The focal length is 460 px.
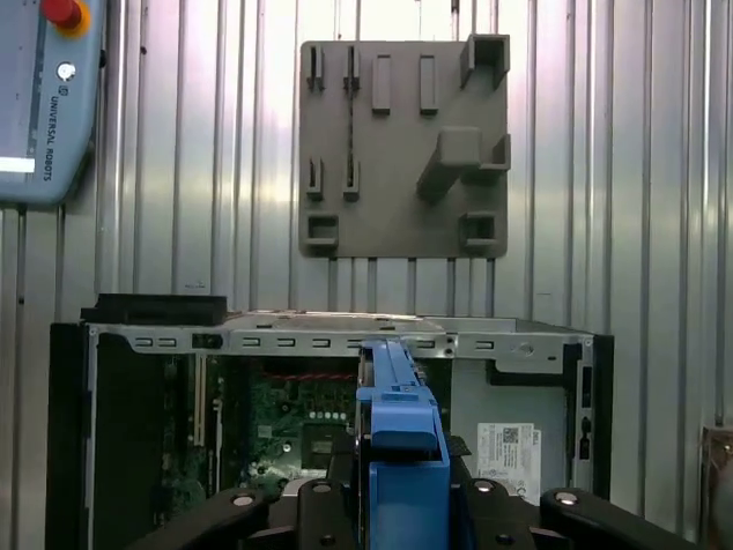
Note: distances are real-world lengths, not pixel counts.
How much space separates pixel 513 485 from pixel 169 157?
42.9 centimetres

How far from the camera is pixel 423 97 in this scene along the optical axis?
17.75 inches

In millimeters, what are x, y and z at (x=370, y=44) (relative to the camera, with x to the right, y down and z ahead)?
(4, -231, 460)

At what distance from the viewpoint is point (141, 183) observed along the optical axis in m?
0.466

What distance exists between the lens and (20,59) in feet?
1.410

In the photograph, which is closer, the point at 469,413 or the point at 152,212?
the point at 469,413

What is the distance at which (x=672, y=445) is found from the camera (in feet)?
1.500

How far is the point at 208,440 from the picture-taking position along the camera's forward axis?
1.229 feet

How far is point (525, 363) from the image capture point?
29.2 centimetres

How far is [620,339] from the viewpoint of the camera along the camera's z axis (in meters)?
0.461

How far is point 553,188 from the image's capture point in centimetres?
46.6

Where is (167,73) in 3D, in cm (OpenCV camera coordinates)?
(-20.4, -20.6, 46.7)

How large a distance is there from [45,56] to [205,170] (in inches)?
6.78

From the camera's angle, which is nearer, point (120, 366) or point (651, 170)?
point (120, 366)

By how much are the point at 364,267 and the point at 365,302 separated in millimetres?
35

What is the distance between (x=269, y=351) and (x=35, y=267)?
0.334 meters

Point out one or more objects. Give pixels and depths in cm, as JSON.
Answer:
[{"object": "teach pendant", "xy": [44, 102], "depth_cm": 42.6}]

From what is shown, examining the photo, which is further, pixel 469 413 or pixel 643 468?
pixel 643 468
